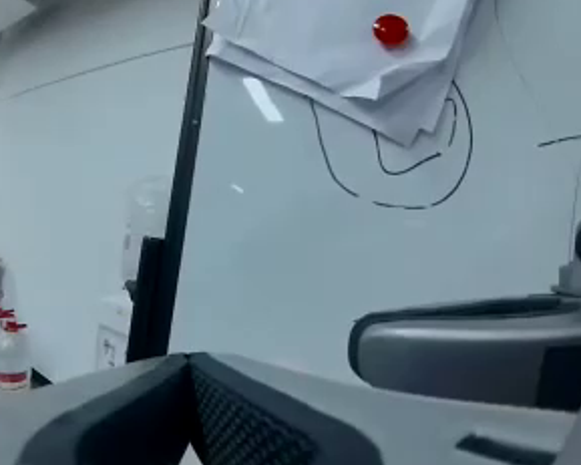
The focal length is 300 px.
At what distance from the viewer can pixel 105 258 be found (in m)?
1.34

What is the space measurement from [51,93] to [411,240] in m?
2.44

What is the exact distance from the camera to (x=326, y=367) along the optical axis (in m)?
0.24

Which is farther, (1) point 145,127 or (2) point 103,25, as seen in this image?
(2) point 103,25

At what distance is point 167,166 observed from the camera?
132.3cm

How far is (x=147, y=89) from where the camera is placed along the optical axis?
140.5 centimetres

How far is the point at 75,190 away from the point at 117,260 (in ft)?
1.83

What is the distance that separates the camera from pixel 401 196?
236mm

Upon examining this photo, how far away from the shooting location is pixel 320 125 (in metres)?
0.25

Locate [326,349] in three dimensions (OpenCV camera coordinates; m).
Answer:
(0.030, 0.089, 0.237)

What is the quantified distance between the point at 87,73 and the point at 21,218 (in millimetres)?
1133

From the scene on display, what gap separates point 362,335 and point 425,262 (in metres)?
0.14

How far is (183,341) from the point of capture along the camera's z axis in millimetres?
257

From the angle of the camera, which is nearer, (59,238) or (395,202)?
(395,202)

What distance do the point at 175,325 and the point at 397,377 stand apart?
0.21 m

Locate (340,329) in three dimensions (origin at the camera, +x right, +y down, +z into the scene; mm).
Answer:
(40, 72, 237)

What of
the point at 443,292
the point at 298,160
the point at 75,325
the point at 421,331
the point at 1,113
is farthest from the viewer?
the point at 1,113

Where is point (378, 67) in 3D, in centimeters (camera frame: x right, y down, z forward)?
(7.9, -13.2, 24.0)

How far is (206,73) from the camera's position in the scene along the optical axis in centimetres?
27.0

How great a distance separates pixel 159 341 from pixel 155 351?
11mm

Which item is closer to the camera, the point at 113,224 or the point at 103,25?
the point at 113,224

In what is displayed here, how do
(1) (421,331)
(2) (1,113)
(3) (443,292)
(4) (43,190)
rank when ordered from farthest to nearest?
(2) (1,113) > (4) (43,190) > (3) (443,292) > (1) (421,331)

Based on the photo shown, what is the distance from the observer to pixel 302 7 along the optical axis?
0.26m
